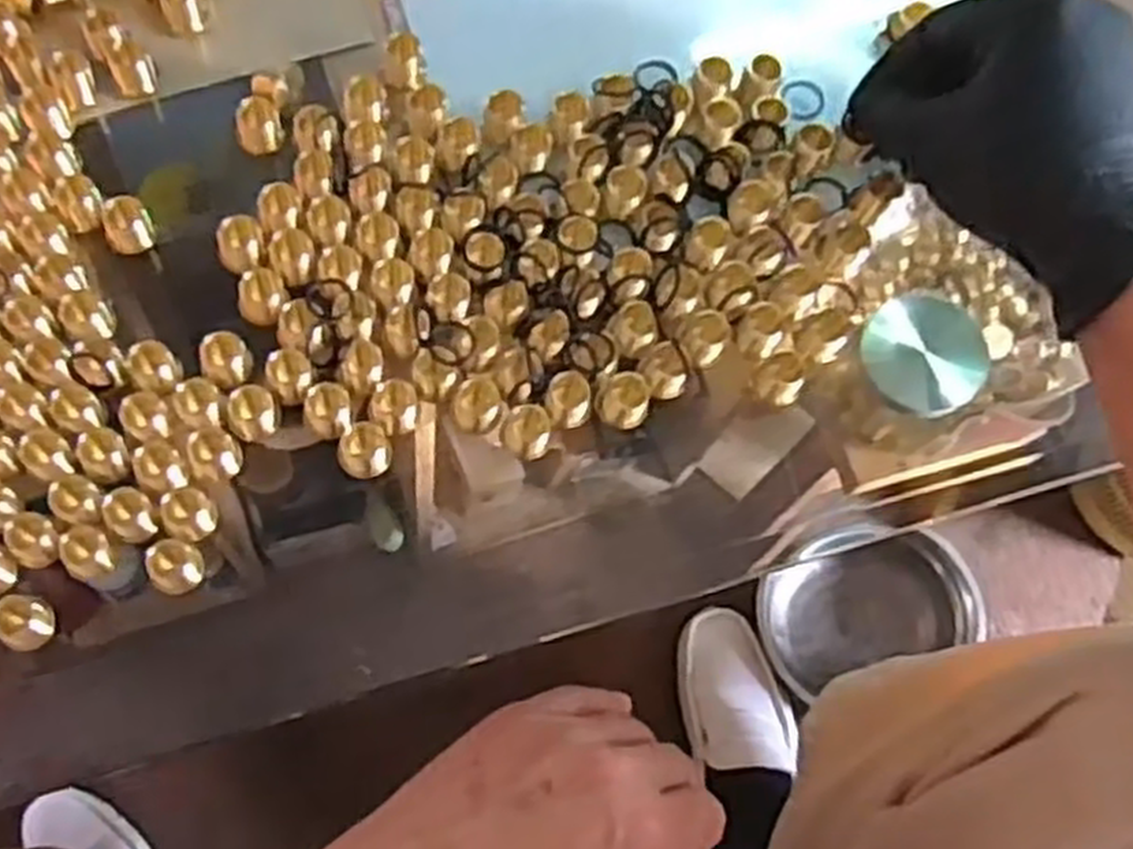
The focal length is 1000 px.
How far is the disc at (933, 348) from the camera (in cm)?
42.9
